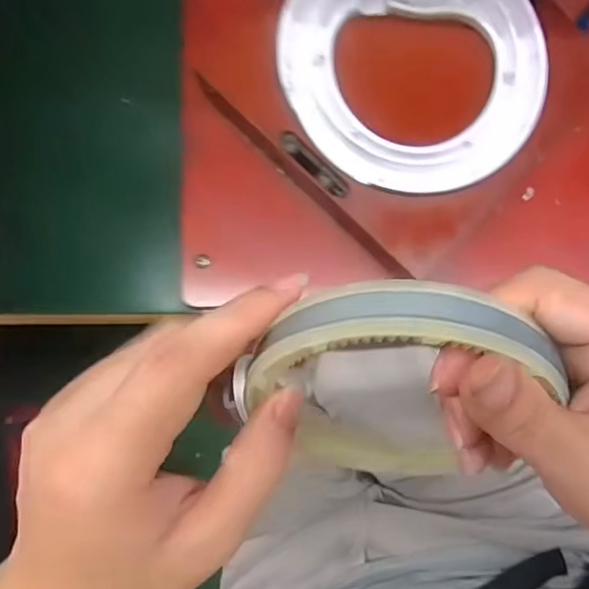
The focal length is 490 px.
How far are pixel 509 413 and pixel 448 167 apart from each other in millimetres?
150

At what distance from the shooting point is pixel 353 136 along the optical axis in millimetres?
261

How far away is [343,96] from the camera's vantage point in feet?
0.859

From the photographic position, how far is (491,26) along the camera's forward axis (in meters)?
0.259

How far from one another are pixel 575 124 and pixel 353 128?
0.136 meters

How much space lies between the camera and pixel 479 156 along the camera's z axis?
248 millimetres

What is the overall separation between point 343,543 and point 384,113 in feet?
1.132

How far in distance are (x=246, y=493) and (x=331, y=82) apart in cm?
20.1

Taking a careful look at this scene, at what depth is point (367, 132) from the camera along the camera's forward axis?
259 millimetres

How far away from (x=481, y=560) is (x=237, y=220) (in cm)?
34.0

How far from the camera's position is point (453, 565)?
0.375m

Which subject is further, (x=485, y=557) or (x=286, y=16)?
(x=485, y=557)

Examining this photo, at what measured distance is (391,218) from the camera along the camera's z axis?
25.0cm

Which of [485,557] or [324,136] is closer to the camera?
[324,136]

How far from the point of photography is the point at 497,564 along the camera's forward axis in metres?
0.371

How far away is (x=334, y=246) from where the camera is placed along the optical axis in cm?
28.2

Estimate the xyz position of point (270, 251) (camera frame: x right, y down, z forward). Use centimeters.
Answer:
(-1.0, -2.2, 29.0)

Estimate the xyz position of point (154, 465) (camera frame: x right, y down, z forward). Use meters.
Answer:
(-0.044, 0.058, 0.169)

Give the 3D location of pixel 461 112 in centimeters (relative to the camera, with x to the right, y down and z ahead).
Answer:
(8.8, -9.2, 25.3)

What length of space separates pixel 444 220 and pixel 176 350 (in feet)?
0.493
